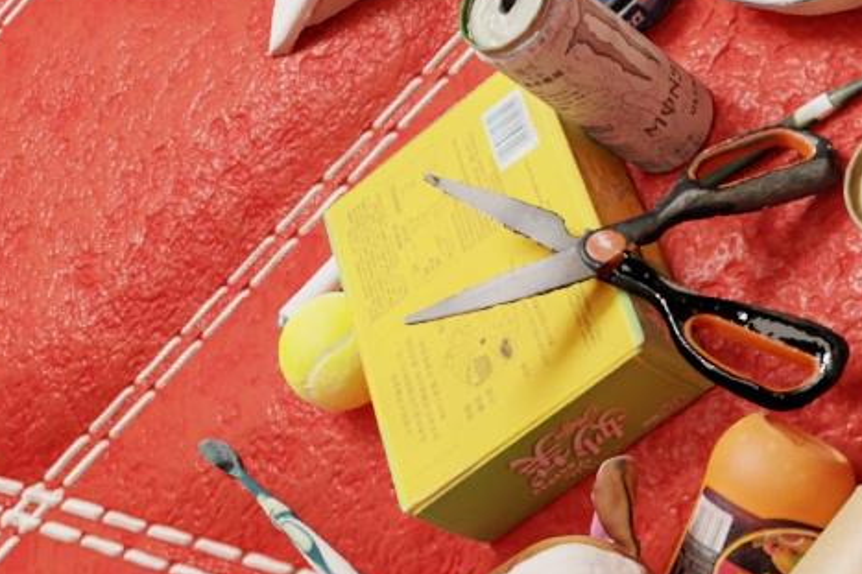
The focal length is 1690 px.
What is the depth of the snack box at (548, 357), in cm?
88.6
